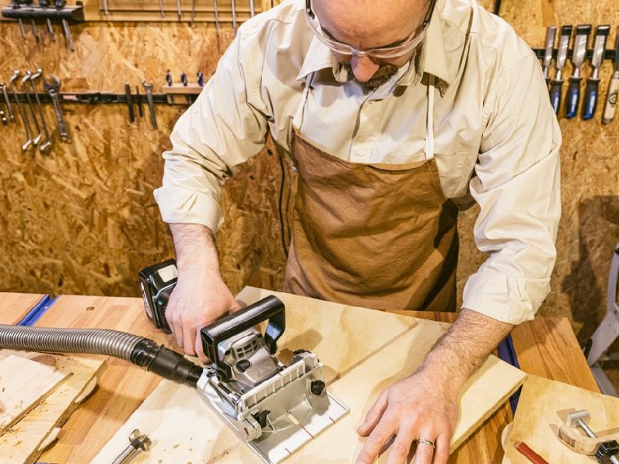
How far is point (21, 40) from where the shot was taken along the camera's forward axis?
2593 mm

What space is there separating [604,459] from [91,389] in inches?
47.5

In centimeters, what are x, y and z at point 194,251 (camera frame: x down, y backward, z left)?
(6, -152, 32)

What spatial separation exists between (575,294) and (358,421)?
2349 mm

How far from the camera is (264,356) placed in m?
1.20

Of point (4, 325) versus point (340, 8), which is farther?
point (4, 325)

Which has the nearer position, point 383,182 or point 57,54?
point 383,182

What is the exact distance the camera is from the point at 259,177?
283 centimetres

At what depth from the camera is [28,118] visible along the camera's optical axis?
278 cm

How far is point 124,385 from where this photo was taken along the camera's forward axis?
1.39 m

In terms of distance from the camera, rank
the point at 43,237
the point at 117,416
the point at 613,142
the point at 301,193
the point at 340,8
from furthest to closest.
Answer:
the point at 43,237
the point at 613,142
the point at 301,193
the point at 117,416
the point at 340,8

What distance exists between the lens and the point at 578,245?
2.89 m

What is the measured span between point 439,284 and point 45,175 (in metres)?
2.23

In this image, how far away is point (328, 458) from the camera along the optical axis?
113cm

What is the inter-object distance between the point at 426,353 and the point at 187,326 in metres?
0.63

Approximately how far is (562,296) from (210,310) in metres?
2.46

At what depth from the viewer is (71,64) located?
2.64m

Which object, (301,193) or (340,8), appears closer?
(340,8)

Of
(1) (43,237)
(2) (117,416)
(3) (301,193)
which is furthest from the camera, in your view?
(1) (43,237)

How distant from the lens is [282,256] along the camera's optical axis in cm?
307

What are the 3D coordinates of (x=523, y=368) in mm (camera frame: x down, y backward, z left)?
(383, -1446, -603)

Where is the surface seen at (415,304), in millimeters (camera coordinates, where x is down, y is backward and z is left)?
(259, -1863, -380)

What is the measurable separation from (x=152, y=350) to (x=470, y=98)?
1049 millimetres
